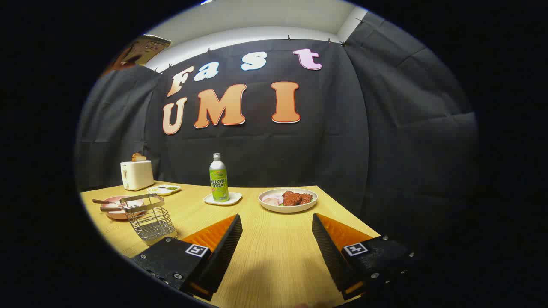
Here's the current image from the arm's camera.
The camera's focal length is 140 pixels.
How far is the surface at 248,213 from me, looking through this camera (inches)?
About 14.3 inches.
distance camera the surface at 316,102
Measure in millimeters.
About 733 millimeters.
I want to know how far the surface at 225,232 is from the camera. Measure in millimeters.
About 103 millimeters.
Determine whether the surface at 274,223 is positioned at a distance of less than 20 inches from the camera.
Yes.
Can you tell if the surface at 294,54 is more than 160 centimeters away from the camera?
No.
